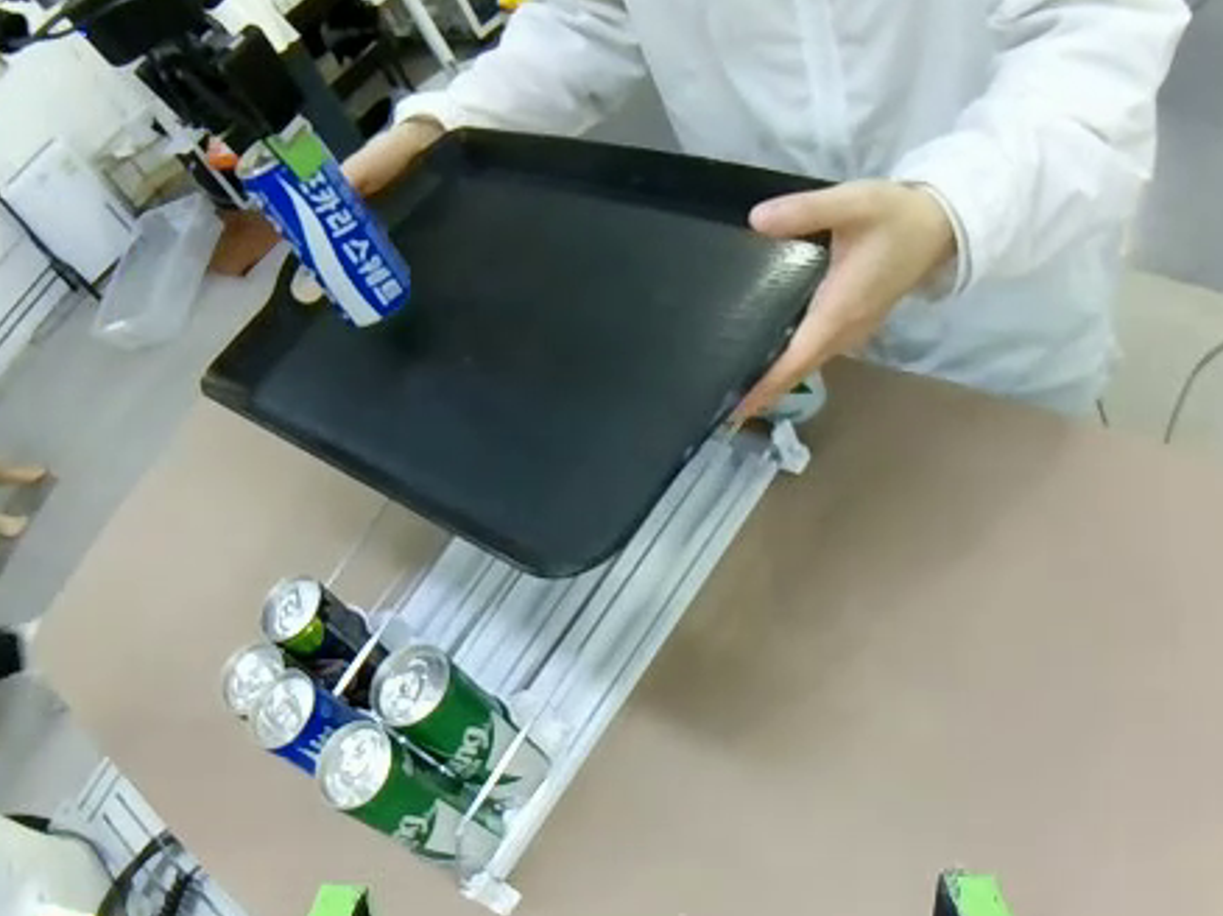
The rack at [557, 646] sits 27.5in from the camera.
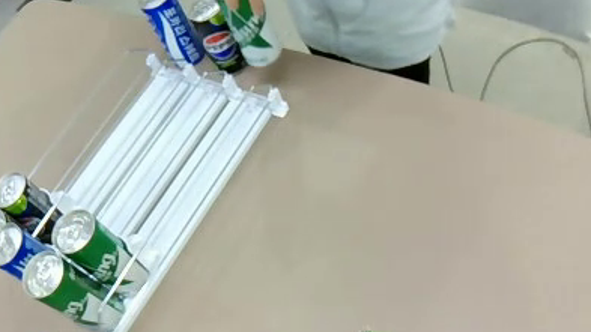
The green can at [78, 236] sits 21.4in from the camera.
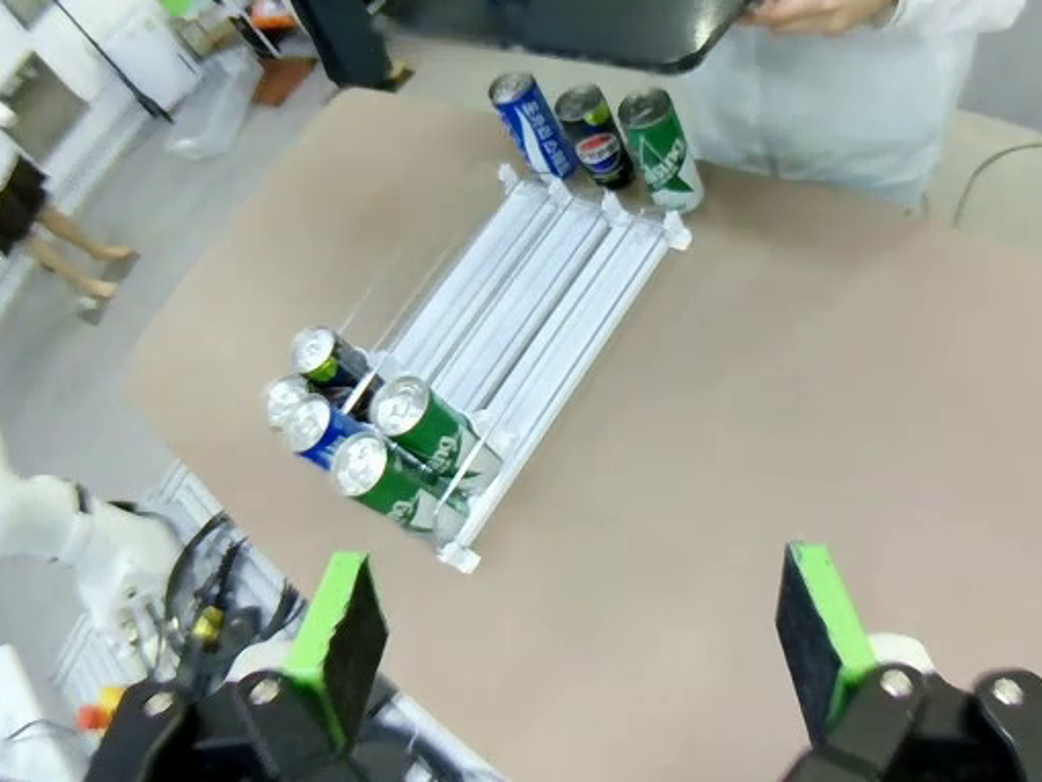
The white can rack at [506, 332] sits 28.7in from the camera.
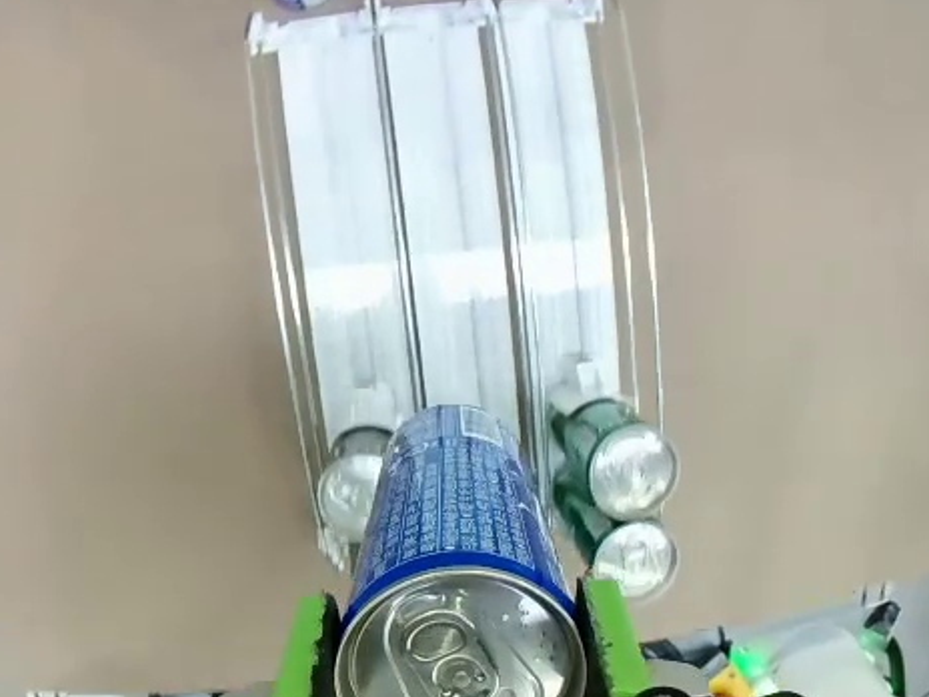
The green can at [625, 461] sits 14.9in from the camera.
